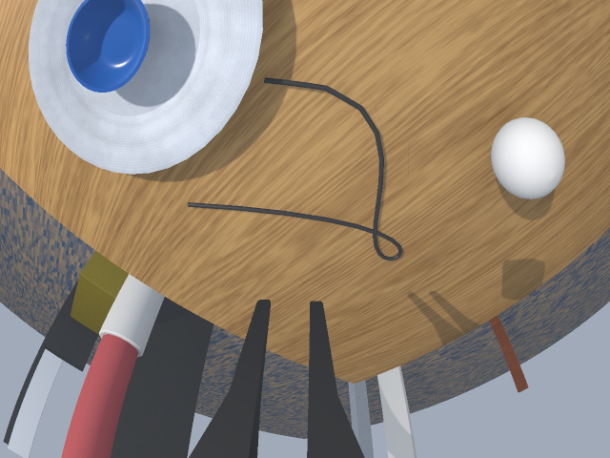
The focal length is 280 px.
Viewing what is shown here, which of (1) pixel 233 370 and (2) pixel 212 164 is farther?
(1) pixel 233 370

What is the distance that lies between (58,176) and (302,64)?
27.2 cm

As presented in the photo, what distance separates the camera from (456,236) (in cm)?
26.2

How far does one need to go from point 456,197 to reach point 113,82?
0.989ft

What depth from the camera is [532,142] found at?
144mm

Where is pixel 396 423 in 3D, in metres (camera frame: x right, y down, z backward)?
(0.542, 1.143, -1.305)

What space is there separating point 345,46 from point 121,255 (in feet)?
1.029

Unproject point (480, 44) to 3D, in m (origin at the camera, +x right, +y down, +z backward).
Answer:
(0.133, -0.140, -0.149)

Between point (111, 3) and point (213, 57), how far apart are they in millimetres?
97

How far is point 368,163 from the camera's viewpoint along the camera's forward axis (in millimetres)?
216

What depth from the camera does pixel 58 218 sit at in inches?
9.68

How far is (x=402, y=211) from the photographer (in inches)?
9.61

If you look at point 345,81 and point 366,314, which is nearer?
point 345,81

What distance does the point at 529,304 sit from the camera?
73.94 inches

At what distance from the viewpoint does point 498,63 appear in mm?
156

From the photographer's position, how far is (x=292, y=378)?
248.3 centimetres

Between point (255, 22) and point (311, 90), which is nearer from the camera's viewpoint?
point (255, 22)

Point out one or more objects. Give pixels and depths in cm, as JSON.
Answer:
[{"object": "plate", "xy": [163, 92], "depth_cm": 17.3}, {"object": "ball", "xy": [527, 157], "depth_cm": 14.8}, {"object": "bowl", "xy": [107, 43], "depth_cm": 13.9}]
